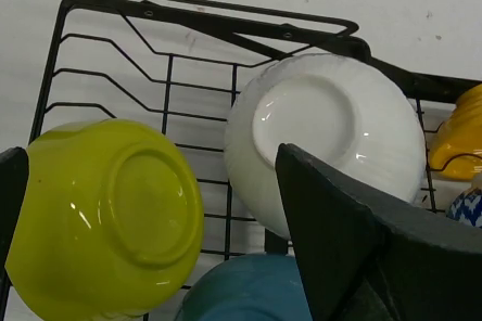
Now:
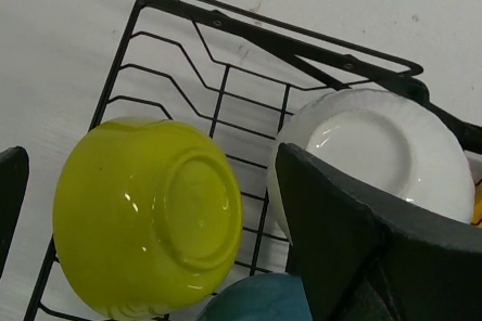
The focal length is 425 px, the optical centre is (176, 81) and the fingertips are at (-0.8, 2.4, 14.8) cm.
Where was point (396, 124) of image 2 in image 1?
[336, 83]
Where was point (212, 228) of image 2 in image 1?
[168, 220]
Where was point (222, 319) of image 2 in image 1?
[197, 310]
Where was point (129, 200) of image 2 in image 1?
[74, 208]
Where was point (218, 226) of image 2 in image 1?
[175, 217]
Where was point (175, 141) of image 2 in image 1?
[115, 139]
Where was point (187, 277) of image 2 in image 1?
[151, 275]
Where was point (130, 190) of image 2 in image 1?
[73, 198]
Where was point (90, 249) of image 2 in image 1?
[42, 267]
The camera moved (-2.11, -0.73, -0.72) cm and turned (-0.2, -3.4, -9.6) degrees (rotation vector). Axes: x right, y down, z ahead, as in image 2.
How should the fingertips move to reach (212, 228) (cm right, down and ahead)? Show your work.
In image 1: (168, 220)
Lens distortion: small
Without the rotation = (168, 220) rotated by (0.2, 3.4, 9.6) degrees = (170, 217)
Disparity in x = 170 - 212 = -42 px
Pixels from centre = 170 - 176 = -6 px
Depth = (focal length * move right - pixels from centre * move ahead) / disparity = (425 * (-2.11) - (-6) * (-0.72)) / (-42) = (-896.75 - 4.32) / (-42) = -901.07 / (-42) = 21.5 cm
Right of the camera = (x - centre x) * depth / focal length = (212 - 176) * 21.5 / 425 = 1.8 cm
Down from the camera = (y - centre y) * depth / focal length = (228 - 81) * 21.5 / 425 = 7.4 cm
Offset = (right, down, depth) - fingertips = (1.8, 7.4, 21.5) - (-0.8, 2.4, 14.8) = (2.6, 5.0, 6.7) cm
Would the fingertips close on that exact spot? no
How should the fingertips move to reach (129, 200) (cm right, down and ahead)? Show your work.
In image 1: (74, 208)
Lens distortion: small
Without the rotation = (74, 208) rotated by (0.2, 3.4, 9.6) degrees = (81, 188)
Disparity in x = 81 - 129 = -48 px
Pixels from centre = 81 - 176 = -95 px
Depth = (focal length * move right - pixels from centre * move ahead) / disparity = (425 * (-2.11) - (-95) * (-0.72)) / (-48) = (-896.75 - 68.4) / (-48) = -965.15 / (-48) = 20.1 cm
Right of the camera = (x - centre x) * depth / focal length = (129 - 176) * 20.1 / 425 = -2.2 cm
Down from the camera = (y - centre y) * depth / focal length = (200 - 81) * 20.1 / 425 = 5.6 cm
Offset = (right, down, depth) - fingertips = (-2.2, 5.6, 20.1) - (-0.8, 2.4, 14.8) = (-1.4, 3.2, 5.3) cm
Would the fingertips close on that exact spot? no
